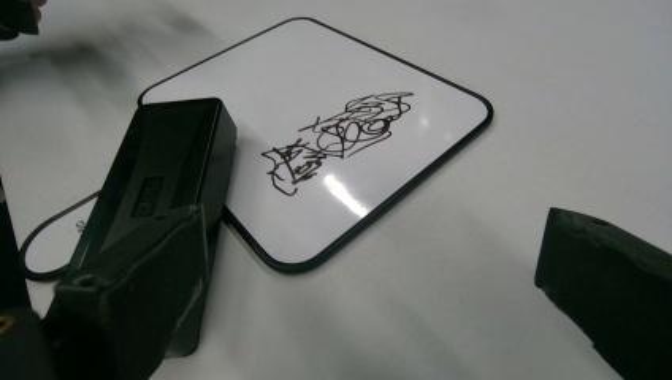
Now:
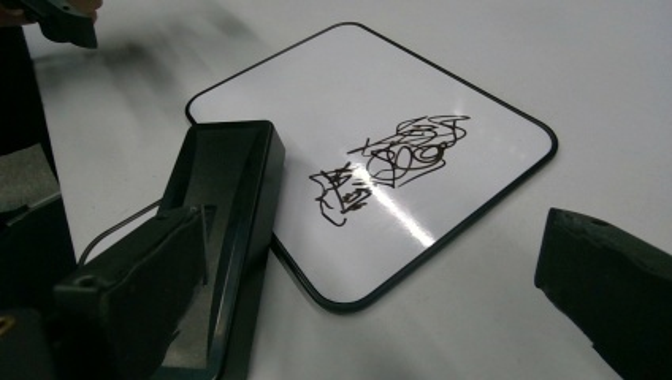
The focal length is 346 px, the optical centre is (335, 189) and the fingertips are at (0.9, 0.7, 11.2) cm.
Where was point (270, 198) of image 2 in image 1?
[221, 173]
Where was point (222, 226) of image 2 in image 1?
[169, 194]
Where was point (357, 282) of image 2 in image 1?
[307, 244]
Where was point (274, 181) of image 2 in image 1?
[227, 158]
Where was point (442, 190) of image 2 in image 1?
[388, 158]
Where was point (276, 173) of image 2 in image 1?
[228, 151]
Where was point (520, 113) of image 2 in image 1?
[459, 88]
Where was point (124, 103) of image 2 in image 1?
[73, 99]
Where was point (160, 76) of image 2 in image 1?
[111, 72]
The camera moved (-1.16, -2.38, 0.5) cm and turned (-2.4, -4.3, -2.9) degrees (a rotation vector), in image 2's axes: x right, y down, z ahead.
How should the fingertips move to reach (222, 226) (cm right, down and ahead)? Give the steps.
Match in image 1: (169, 194)
Lens distortion: small
Without the rotation = (169, 194) rotated by (2.4, 4.3, 2.9) degrees = (200, 172)
Parallax in y = 172 − 226 = -54 px
Pixels from centre = 172 − 189 = -17 px
Depth = (focal length × move down − pixels from centre × move ahead) ÷ parallax = (346 × (-2.38) − (-17) × 0.5) ÷ (-54) = (-823.48 − (-8.5)) ÷ (-54) = -814.98 ÷ (-54) = 15.1 cm
Right of the camera = (x − centre x) × depth ÷ focal length = (222 − 335) × 15.1 ÷ 346 = -4.9 cm
Down from the camera = (y − centre y) × depth ÷ focal length = (226 − 189) × 15.1 ÷ 346 = 1.6 cm
Offset = (right, down, depth) − fingertips = (-4.9, 1.6, 15.1) − (0.9, 0.7, 11.2) = (-5.8, 0.9, 3.9) cm
Would closing now pinch that exact spot? no
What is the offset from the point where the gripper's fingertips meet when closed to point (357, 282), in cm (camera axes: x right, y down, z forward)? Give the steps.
Match in image 1: (307, 244)
Lens distortion: small
Without the rotation = (307, 244) rotated by (2.4, 4.3, 2.9) degrees = (331, 228)
Parallax in y = 228 − 282 = -54 px
Pixels from centre = 228 − 189 = 39 px
Depth = (focal length × move down − pixels from centre × move ahead) ÷ parallax = (346 × (-2.38) − 39 × 0.5) ÷ (-54) = (-823.48 − 19.5) ÷ (-54) = -842.98 ÷ (-54) = 15.6 cm
Right of the camera = (x − centre x) × depth ÷ focal length = (357 − 335) × 15.6 ÷ 346 = 1.0 cm
Down from the camera = (y − centre y) × depth ÷ focal length = (282 − 189) × 15.6 ÷ 346 = 4.2 cm
Offset = (right, down, depth) − fingertips = (1.0, 4.2, 15.6) − (0.9, 0.7, 11.2) = (0.1, 3.5, 4.4) cm
Would closing now pinch that exact spot? no
